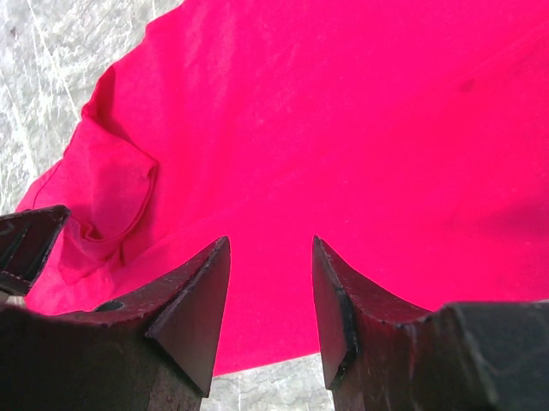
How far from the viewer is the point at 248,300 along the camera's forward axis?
0.283 m

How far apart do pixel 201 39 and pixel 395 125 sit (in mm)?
185

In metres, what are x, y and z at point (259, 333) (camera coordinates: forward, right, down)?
(0.279, -0.018, 0.108)

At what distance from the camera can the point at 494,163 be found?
0.198 meters

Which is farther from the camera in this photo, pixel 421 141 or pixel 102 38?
pixel 102 38

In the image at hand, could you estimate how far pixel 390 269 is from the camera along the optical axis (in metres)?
0.230

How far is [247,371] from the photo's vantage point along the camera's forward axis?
0.290 m

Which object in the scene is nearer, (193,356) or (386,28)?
(193,356)

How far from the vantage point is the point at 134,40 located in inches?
12.99

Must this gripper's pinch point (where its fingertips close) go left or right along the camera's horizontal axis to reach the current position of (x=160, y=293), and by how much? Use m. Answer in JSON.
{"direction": "left", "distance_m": 0.025}

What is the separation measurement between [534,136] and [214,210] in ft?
0.756

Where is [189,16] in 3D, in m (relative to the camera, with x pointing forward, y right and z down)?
(0.294, -0.081, -0.165)

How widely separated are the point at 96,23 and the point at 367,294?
1.338 ft

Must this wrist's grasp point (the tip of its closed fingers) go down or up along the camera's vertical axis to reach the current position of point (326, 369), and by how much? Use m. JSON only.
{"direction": "down", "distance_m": 0.032}

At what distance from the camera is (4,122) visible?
44.8 cm

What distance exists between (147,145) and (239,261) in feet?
0.479

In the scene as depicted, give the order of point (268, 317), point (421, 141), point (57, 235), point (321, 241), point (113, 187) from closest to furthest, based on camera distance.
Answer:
1. point (321, 241)
2. point (421, 141)
3. point (268, 317)
4. point (57, 235)
5. point (113, 187)

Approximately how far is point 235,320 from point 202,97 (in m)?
0.196

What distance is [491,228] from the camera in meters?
0.201

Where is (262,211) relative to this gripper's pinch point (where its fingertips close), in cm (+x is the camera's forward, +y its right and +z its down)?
(12.3, -0.9, -1.2)

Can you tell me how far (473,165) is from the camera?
0.203 m

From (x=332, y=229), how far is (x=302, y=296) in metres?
0.059

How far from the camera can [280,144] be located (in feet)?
0.866

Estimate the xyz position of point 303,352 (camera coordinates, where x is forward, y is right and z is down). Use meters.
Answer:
(0.263, 0.017, 0.117)

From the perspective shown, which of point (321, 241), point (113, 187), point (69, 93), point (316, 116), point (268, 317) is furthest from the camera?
point (69, 93)

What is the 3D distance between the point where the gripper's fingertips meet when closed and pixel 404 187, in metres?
0.117

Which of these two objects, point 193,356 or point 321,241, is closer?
point 193,356
